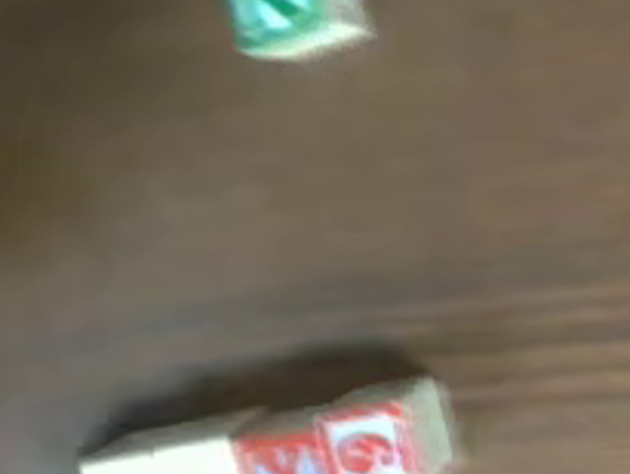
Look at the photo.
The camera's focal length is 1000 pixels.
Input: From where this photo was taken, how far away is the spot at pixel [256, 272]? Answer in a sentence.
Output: Looking through the camera, the spot at pixel [256, 272] is about 0.354 meters away.
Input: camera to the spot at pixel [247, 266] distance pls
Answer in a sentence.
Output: The distance between the lens and the spot at pixel [247, 266] is 0.355 meters.
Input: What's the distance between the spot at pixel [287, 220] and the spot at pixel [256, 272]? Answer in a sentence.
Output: Between the spot at pixel [287, 220] and the spot at pixel [256, 272], the distance is 0.022 meters.
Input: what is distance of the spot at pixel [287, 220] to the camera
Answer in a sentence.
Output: The distance between the lens and the spot at pixel [287, 220] is 0.346 meters.
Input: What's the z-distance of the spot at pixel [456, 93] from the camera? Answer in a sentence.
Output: Along the camera's viewing axis, the spot at pixel [456, 93] is 0.312 meters out.
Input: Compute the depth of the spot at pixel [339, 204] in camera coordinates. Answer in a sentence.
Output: The spot at pixel [339, 204] sits 0.336 meters from the camera.
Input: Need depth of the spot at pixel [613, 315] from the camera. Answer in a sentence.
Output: In camera coordinates, the spot at pixel [613, 315] has a depth of 0.298 meters.
